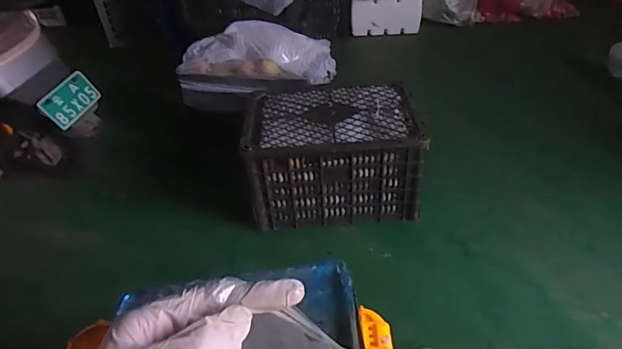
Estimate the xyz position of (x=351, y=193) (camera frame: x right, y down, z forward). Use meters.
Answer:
(0.115, 0.053, 1.225)

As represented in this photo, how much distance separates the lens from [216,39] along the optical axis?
1540mm

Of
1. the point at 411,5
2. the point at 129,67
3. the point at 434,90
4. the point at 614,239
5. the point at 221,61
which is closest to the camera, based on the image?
the point at 614,239

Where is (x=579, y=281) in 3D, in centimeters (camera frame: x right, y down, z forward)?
(67.3, 26.7, 107.0)

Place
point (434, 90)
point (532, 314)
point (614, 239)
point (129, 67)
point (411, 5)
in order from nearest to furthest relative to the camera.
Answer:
point (532, 314) < point (614, 239) < point (129, 67) < point (411, 5) < point (434, 90)

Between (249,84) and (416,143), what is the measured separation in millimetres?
676

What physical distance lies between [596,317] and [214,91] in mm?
1322

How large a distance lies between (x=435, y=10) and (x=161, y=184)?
176.8 centimetres

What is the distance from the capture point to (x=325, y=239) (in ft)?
4.031

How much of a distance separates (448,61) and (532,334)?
1.953 meters

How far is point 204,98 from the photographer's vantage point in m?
1.597

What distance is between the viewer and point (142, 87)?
1.827 metres

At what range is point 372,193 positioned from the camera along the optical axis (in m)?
1.233

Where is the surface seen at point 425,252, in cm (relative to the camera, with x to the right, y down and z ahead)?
(31.6, 21.5, 119.9)

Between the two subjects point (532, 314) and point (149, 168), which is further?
point (149, 168)

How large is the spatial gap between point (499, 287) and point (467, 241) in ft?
0.525

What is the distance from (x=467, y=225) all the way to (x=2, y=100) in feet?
4.277

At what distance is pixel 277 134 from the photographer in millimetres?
1193

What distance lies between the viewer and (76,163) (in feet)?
5.093

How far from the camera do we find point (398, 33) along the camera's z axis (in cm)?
244.5

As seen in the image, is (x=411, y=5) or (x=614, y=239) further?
(x=411, y=5)

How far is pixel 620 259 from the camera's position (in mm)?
1117

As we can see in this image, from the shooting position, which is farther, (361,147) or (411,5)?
(411,5)
